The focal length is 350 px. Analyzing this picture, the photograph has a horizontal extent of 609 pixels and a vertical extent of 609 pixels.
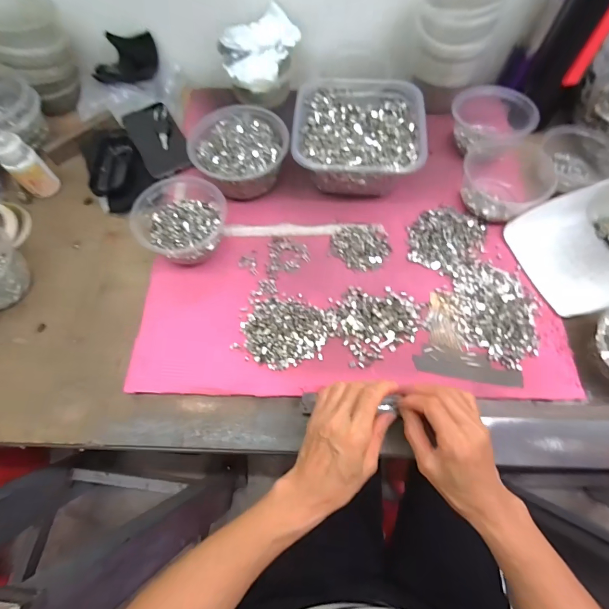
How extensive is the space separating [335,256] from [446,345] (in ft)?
0.591

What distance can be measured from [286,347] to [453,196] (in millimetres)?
323

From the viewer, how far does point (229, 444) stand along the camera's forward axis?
1.298ft

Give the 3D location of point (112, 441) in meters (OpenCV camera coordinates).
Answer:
(-0.217, 0.155, 0.397)

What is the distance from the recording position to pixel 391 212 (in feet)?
1.674

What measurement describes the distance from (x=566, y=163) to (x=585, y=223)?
0.105 m

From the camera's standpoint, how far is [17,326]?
0.454 m

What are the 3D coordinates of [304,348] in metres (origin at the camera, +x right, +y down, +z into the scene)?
(0.001, 0.053, 0.424)

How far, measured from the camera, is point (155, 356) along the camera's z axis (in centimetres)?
42.5

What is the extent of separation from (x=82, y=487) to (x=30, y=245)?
28.36 inches

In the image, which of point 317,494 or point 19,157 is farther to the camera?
point 19,157

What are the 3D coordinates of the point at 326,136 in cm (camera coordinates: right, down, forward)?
(3.0, -23.4, 49.5)

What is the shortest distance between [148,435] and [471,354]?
386mm

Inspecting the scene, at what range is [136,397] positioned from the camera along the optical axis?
0.411 m

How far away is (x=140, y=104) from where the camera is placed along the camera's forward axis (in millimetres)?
613

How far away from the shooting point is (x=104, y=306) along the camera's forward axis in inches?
18.07

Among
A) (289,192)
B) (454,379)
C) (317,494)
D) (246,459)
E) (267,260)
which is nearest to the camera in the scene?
(317,494)

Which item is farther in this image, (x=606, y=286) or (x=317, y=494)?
(x=606, y=286)

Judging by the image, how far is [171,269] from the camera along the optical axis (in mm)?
467

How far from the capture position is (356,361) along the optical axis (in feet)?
1.365

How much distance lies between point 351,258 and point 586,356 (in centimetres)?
30.1

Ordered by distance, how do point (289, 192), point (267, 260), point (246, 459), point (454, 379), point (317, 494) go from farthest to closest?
point (246, 459)
point (289, 192)
point (267, 260)
point (454, 379)
point (317, 494)

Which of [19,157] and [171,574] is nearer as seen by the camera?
[171,574]
